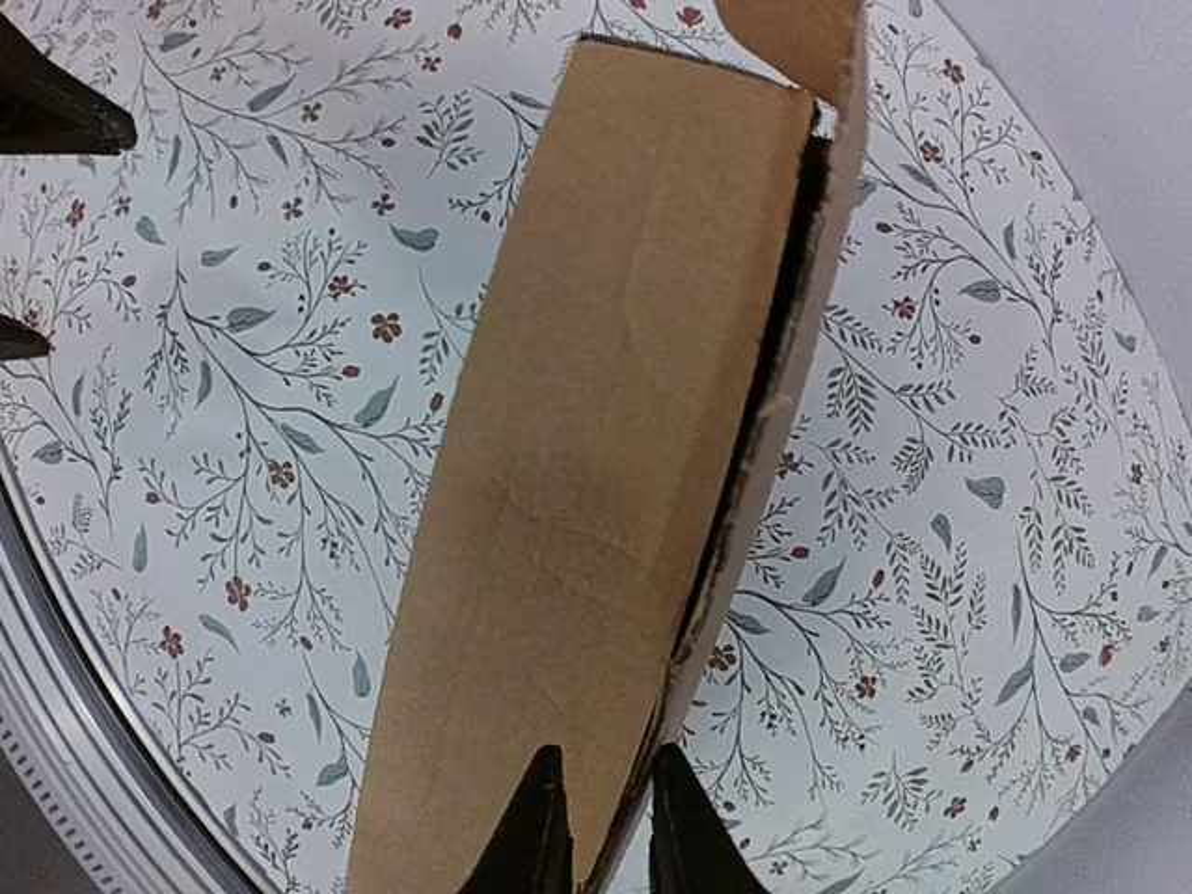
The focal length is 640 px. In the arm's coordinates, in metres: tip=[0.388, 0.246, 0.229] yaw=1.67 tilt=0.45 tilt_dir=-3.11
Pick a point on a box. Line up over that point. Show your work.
Box: at (639, 358)
Where the gripper would land: (600, 697)
Gap right in the picture ≈ 0.009 m
Gap up in the picture ≈ 0.069 m
Picture right, in the arm's axes = (cos(yaw), sin(yaw)) = (cos(1.67), sin(1.67)) = (-0.099, 0.995)
Picture up, in the arm's axes = (-sin(yaw), cos(yaw)) = (-0.995, -0.099)
Move = gap right × picture right + gap up × picture up = 0.009 × (-0.099, 0.995) + 0.069 × (-0.995, -0.099) = (-0.070, 0.002) m
Target = tip + move = (0.388, 0.246) + (-0.070, 0.002) = (0.318, 0.248) m
Length of the move = √((-0.070)² + 0.002²) = 0.070 m
Lined up before the move (within 0.02 m)? 0.070 ≥ 0.02, so no
